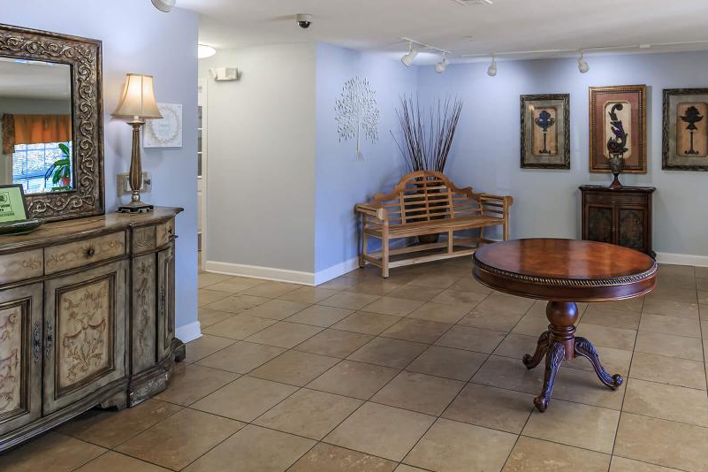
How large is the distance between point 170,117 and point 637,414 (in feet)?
10.9

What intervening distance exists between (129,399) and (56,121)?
62.1 inches

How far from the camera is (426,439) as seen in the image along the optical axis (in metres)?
2.81

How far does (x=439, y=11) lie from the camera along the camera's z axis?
4.18 m

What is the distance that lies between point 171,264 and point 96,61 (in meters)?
1.28

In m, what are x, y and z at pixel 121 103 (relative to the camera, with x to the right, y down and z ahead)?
(-1.39, -0.79, 3.54)

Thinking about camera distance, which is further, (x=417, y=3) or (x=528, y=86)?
(x=528, y=86)

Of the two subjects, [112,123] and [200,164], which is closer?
[112,123]

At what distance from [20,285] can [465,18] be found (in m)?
3.45

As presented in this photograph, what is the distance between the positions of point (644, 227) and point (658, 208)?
428 millimetres

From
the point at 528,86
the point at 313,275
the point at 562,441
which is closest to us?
the point at 562,441

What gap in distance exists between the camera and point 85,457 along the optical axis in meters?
2.71

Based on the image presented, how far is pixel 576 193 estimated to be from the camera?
686cm

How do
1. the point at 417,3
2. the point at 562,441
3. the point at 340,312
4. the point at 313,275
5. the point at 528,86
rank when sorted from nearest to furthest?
the point at 562,441 < the point at 417,3 < the point at 340,312 < the point at 313,275 < the point at 528,86

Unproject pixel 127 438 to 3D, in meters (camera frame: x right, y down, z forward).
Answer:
(-1.06, 0.95, 2.86)

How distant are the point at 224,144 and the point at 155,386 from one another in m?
3.16

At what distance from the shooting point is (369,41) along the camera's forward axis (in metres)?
5.50

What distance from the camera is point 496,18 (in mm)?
4419

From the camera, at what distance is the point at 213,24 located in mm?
4602

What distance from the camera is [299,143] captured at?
18.4ft

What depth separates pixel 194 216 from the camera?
4.34 meters

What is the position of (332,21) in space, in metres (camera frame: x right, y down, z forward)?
(-0.17, -1.68, 4.59)

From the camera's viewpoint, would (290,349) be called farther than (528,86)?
No
